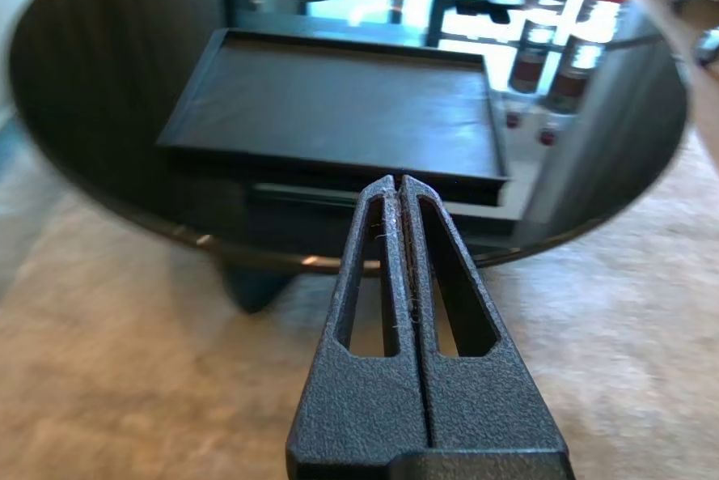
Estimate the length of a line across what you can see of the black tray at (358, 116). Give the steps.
True span ≈ 36.1 cm
Opposite edges: (181, 98), (501, 131)
Apparent span = √((501 - 181)² + (131 - 98)²) = 322 px
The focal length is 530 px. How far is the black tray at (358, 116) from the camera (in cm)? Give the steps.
Depth = focal length · true span / apparent span = 530 · 36.1 / 322 = 59.4 cm
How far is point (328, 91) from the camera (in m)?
0.628
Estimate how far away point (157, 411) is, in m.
0.810
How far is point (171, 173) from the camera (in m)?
0.528
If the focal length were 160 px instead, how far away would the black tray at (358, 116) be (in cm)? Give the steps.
Depth = focal length · true span / apparent span = 160 · 36.1 / 322 = 17.9 cm
